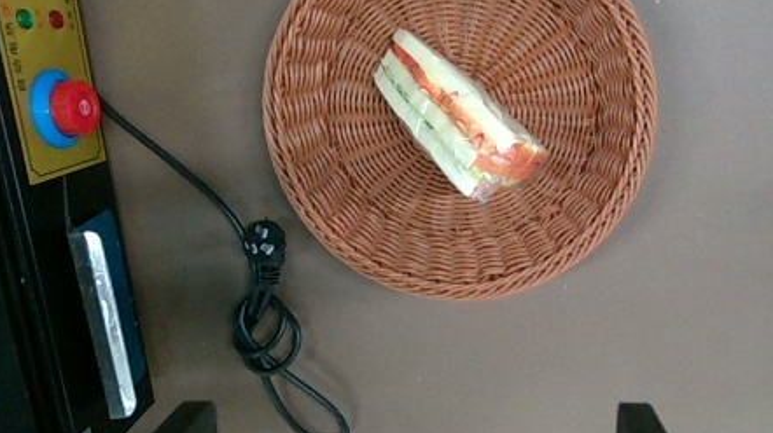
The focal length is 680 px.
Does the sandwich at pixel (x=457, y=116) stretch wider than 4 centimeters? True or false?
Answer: True
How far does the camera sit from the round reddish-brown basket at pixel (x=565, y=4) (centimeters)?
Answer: 51.6 centimeters
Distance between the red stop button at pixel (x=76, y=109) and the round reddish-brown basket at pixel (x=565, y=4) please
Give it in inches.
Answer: 14.6 inches
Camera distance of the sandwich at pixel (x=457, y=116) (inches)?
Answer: 18.0 inches
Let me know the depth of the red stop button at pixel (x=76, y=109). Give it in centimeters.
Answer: 49.5 centimeters
